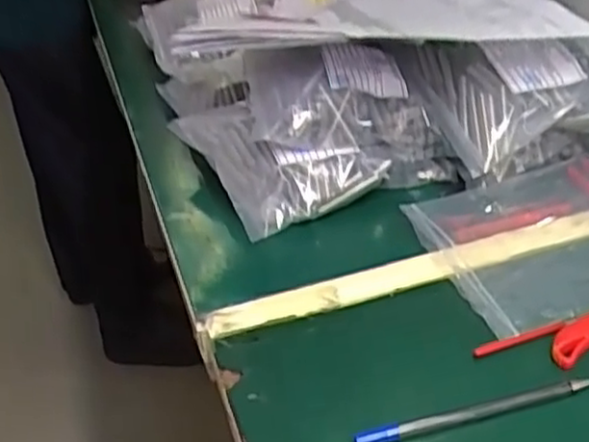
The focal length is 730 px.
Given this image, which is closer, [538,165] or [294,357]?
[294,357]

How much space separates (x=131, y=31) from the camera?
3.557 feet

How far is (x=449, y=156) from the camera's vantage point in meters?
0.632

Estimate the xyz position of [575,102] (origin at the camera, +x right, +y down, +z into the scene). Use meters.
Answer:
(0.230, -0.097, 0.583)

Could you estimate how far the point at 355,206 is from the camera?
24.04 inches

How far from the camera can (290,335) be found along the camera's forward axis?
47.6 centimetres

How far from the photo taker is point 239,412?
0.423 m

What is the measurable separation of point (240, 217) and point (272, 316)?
12.4 cm

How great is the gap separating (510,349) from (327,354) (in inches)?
4.48

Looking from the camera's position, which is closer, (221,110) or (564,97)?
(564,97)

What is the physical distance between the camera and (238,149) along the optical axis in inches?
24.29

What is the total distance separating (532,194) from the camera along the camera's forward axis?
0.585 meters

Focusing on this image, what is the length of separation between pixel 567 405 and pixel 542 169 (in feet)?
0.848

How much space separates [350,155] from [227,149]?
0.109m

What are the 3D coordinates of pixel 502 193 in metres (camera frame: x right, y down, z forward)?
(0.171, -0.023, 0.588)

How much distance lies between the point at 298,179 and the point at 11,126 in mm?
2379

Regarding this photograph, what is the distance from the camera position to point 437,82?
2.116 ft

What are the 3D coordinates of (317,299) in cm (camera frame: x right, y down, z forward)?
(1.6, 5.4, 50.2)

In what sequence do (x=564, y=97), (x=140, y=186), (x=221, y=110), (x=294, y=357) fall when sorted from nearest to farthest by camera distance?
(x=294, y=357) < (x=564, y=97) < (x=221, y=110) < (x=140, y=186)

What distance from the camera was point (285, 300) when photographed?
1.648 feet

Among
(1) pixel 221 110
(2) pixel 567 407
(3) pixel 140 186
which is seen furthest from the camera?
(3) pixel 140 186

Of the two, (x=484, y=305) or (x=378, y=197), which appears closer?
(x=484, y=305)

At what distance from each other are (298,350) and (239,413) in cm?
6.0
